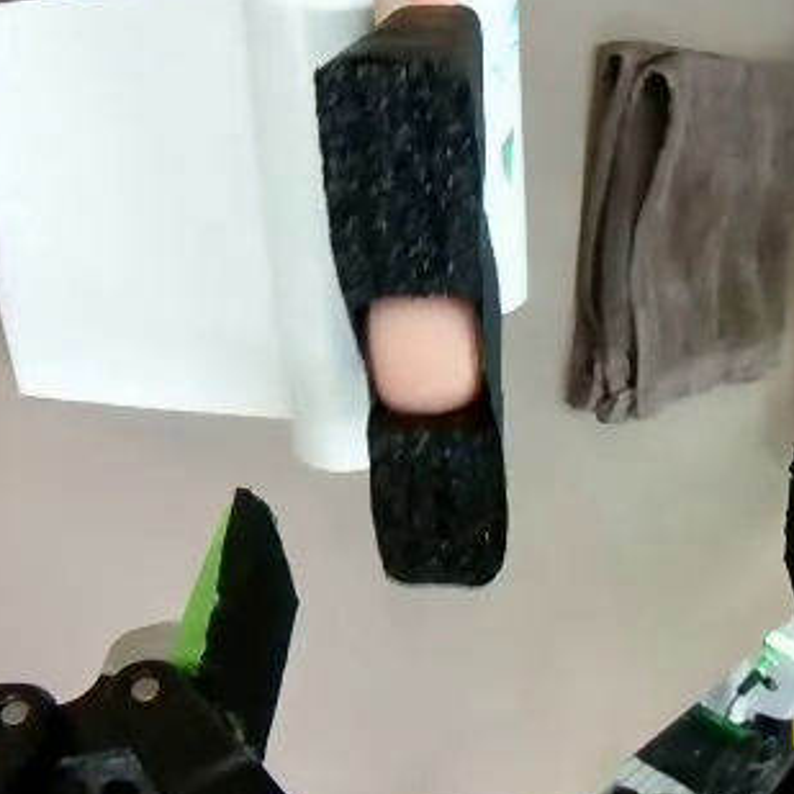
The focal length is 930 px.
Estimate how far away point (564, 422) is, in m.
0.397
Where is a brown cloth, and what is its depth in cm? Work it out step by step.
Location: (687, 188)
Edges: (671, 400), (702, 55)
Size in the image = √((702 - 671)² + (400 - 55)²) = 346 px
Actual size ≈ 16.1 cm
Distance = focal length × actual size / size in the image = 930 × 16.1 / 346 = 43.3 cm
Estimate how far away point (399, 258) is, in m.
0.122
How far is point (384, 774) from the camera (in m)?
0.366
